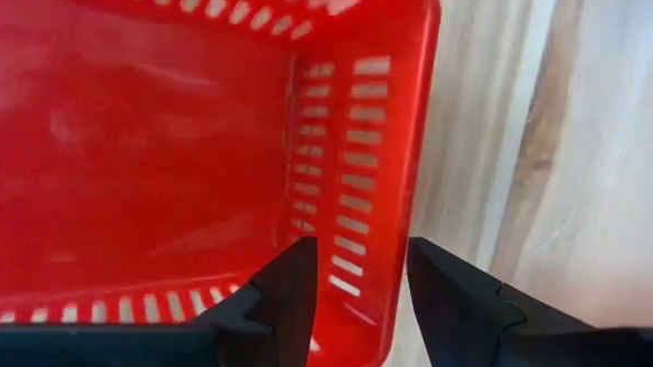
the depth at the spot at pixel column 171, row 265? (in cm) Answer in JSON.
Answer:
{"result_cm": 14.4}
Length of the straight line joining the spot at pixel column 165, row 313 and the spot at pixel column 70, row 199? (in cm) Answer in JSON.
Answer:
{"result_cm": 5.4}
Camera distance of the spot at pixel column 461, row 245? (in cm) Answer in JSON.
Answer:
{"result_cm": 15.3}
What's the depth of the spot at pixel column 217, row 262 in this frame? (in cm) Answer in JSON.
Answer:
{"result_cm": 14.9}
